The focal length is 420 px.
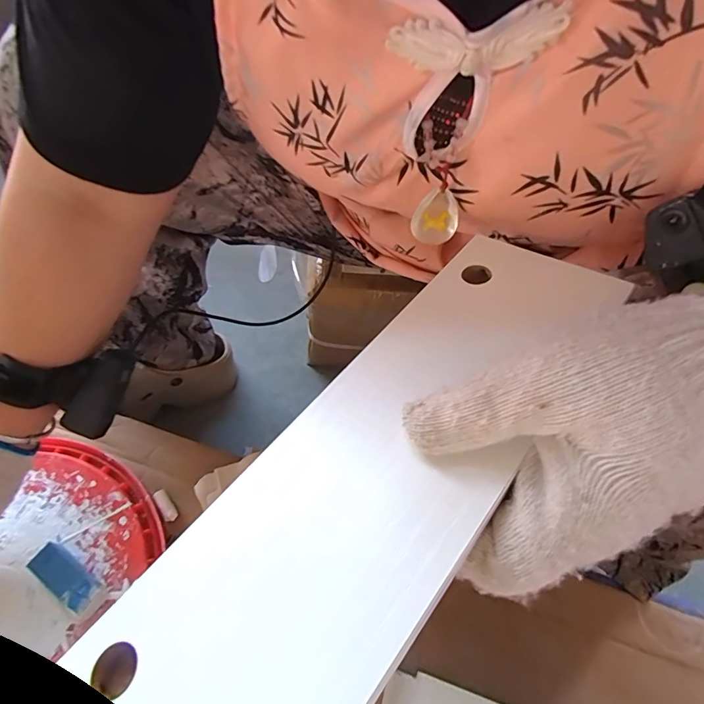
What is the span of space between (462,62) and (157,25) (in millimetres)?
142

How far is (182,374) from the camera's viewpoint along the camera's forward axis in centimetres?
57.5

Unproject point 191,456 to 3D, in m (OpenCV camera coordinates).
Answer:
(-0.169, 0.109, 0.445)

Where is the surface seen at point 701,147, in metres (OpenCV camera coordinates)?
(0.144, -0.085, 0.175)

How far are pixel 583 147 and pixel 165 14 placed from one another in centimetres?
19.8

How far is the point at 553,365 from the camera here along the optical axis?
0.137 metres

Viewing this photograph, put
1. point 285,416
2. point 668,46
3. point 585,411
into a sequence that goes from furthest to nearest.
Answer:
point 285,416, point 668,46, point 585,411

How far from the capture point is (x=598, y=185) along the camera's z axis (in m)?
0.198

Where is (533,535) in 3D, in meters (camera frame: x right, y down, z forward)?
(0.058, 0.059, 0.136)

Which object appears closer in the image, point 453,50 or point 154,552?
point 453,50

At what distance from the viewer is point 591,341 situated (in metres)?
0.137

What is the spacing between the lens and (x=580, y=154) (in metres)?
0.189

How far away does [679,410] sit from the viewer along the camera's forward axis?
126 millimetres

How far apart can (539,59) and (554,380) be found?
13.3 cm

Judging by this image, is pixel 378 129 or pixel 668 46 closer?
pixel 668 46

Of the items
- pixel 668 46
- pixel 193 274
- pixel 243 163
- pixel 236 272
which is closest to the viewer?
pixel 668 46

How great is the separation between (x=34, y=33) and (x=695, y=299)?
31.5cm

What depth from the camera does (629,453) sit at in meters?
0.128

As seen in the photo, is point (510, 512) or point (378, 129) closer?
point (510, 512)

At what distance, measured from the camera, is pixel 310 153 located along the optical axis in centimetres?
23.2

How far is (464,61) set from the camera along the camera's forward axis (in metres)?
0.173

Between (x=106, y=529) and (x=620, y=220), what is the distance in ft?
1.525

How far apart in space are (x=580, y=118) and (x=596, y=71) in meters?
0.017
